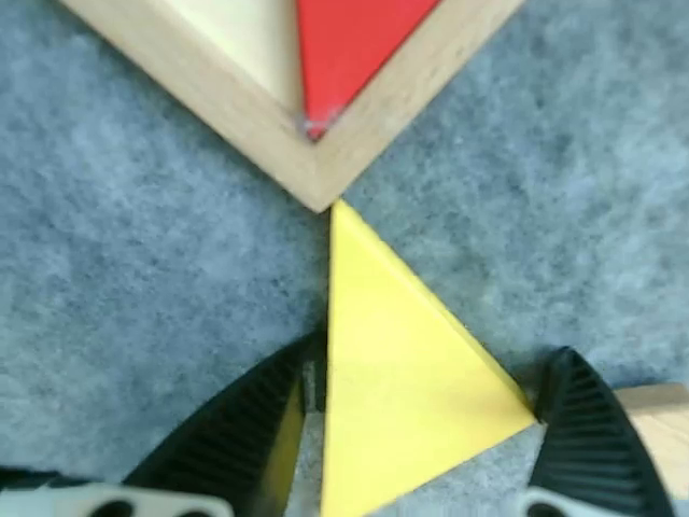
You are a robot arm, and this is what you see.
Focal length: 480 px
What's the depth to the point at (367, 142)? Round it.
~8 cm.

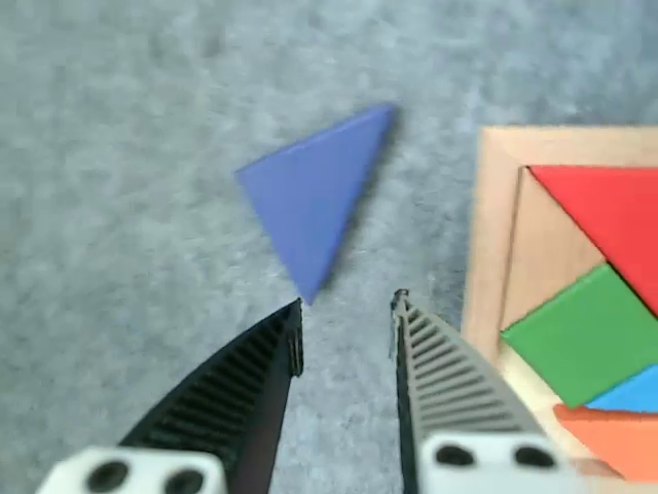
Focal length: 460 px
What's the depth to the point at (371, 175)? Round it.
~13 cm.

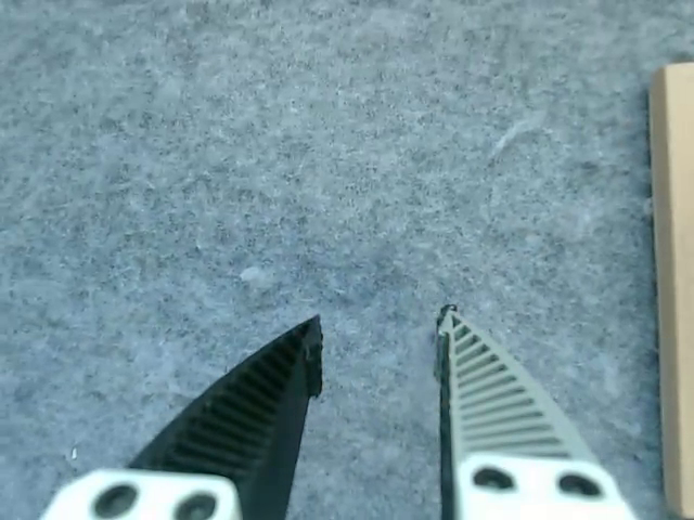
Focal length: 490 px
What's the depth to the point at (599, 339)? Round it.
~14 cm.

